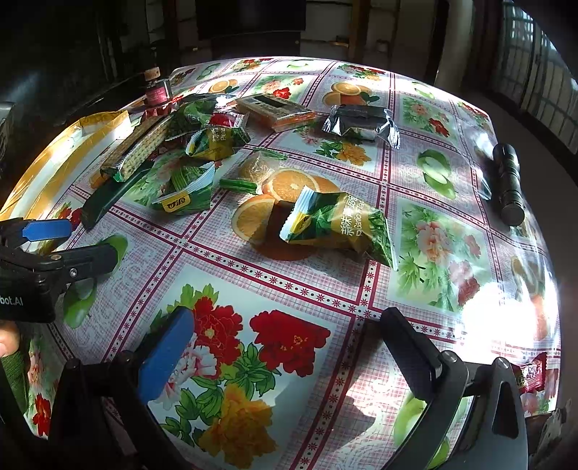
Input: Please report the distance between the lens and the surface at [334, 134]. (Unit: centimeters) Round it.
Output: 23
Input: Determine whether the surface at [240, 286] or the surface at [227, 409] is closer to the camera.
Output: surface at [227, 409]
Input: Which one's further back, the surface at [304, 158] or the surface at [258, 337]?
Output: surface at [304, 158]
Input: Roughly how far is the surface at [227, 409] from the surface at [258, 337] in the actual scene? (Unit: centimeters) Round it.
Output: 4
Input: What's the depth of the surface at [219, 308] in this frame? (Unit: centimeters) Round it.
Output: 12
